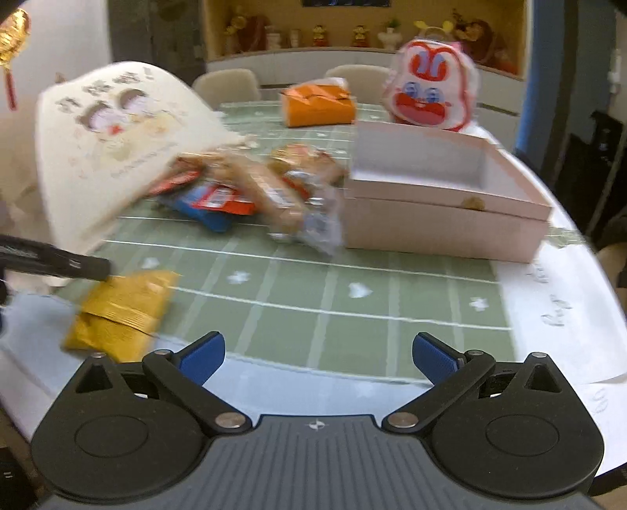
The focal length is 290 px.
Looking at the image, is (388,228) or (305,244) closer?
(388,228)

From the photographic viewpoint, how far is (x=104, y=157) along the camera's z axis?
301 mm

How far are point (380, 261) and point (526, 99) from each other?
1.505 m

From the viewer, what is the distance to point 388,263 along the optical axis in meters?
0.250

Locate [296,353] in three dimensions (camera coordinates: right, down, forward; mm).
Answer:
(-14, 59, 189)

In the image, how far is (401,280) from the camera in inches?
9.23

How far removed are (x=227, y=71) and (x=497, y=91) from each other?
1371 mm

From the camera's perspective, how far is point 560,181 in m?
1.675

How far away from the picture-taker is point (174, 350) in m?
0.189

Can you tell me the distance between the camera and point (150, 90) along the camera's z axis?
0.357 m

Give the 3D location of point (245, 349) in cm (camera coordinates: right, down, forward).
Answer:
(-5.0, 5.9, 19.2)

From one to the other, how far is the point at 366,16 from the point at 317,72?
494 mm

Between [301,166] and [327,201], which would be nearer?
[327,201]

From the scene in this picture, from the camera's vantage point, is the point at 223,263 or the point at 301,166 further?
the point at 301,166

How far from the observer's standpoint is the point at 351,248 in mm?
266

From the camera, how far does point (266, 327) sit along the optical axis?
0.206 m

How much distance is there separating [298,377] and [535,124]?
3.523 m
